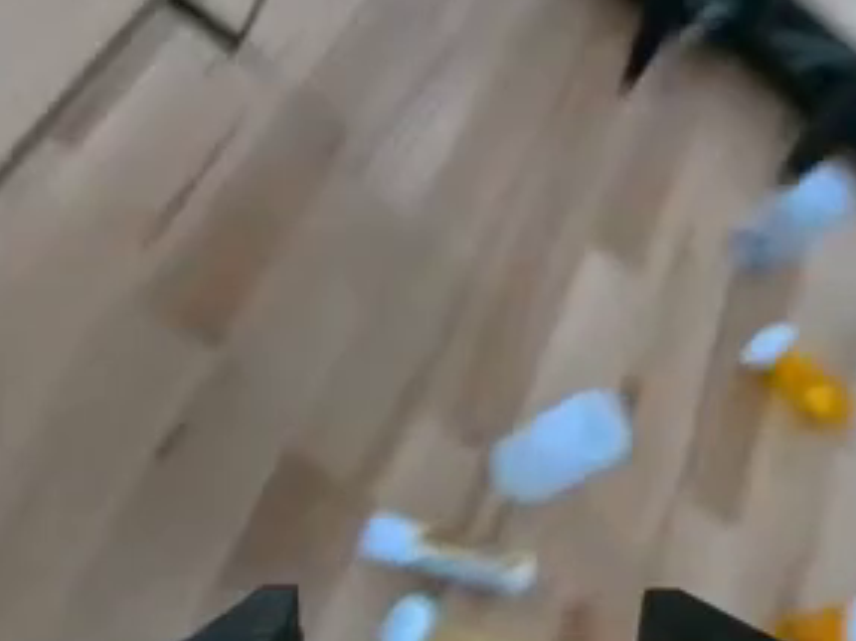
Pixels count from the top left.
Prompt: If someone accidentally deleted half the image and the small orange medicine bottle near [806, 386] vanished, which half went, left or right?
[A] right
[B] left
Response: [A] right

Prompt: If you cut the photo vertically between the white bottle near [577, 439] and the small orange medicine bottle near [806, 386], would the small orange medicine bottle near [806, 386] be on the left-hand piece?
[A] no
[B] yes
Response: [A] no

